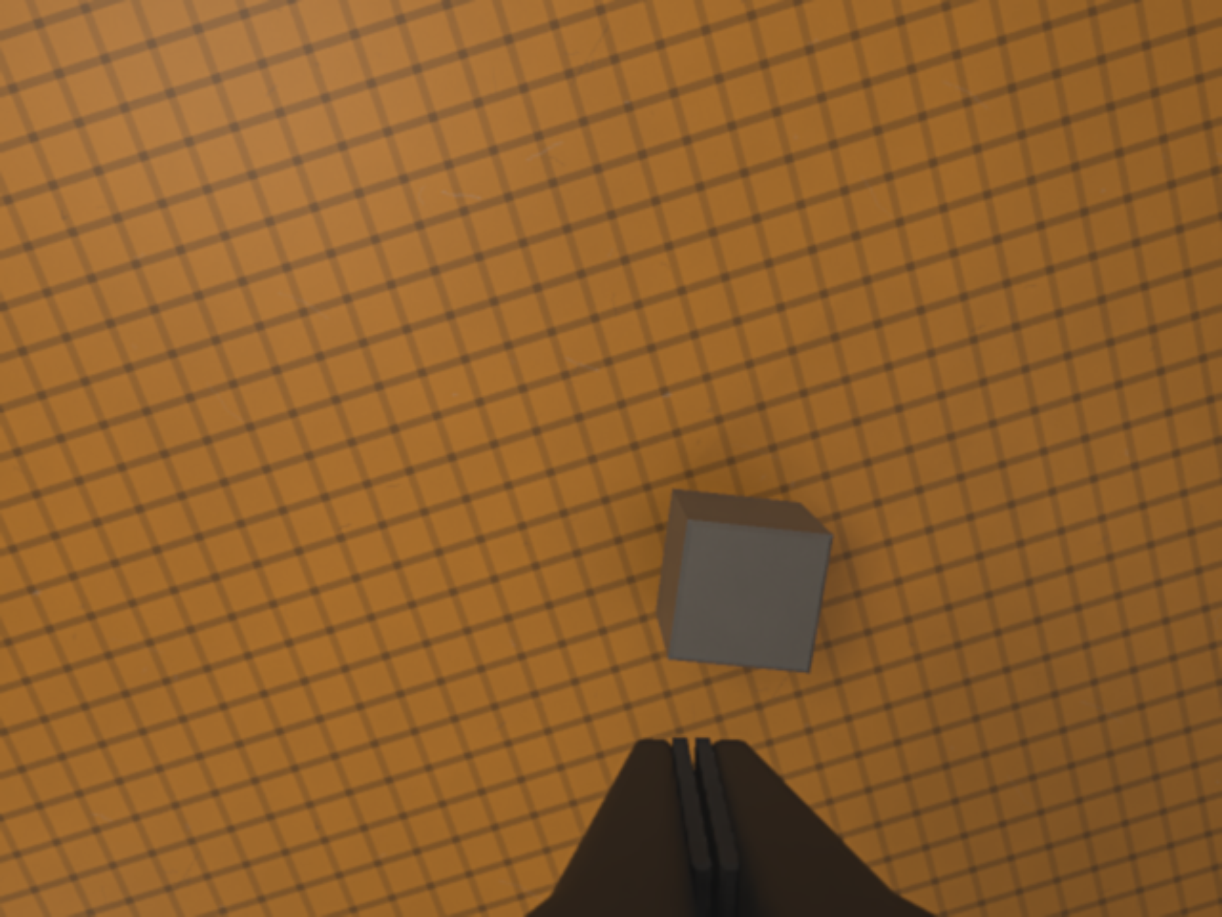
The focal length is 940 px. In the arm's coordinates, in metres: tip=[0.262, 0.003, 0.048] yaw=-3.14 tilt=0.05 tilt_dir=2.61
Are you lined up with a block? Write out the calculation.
Block: pixel (741, 581)
Spot straight below the gripper: (625, 514)
Offset right in the picture ≈ 0.022 m
Offset up in the picture ≈ -0.006 m
Picture right, in the arm's axes = (cos(yaw), sin(yaw)) = (cos(-3.14), sin(-3.14)) = (-1.000, -0.002)
Picture up, in the arm's axes = (-sin(yaw), cos(yaw)) = (0.002, -1.000)
Move = offset right × picture right + offset up × picture up = 0.022 × (-1.000, -0.002) + (-0.006) × (0.002, -1.000) = (-0.022, 0.006) m
Target = tip + move = (0.262, 0.003) + (-0.022, 0.006) = (0.240, 0.009) m
Distance to move = √((-0.022)² + 0.006²) = 0.023 m
Lined up (within 0.02 m)? 0.023 ≥ 0.02, so no
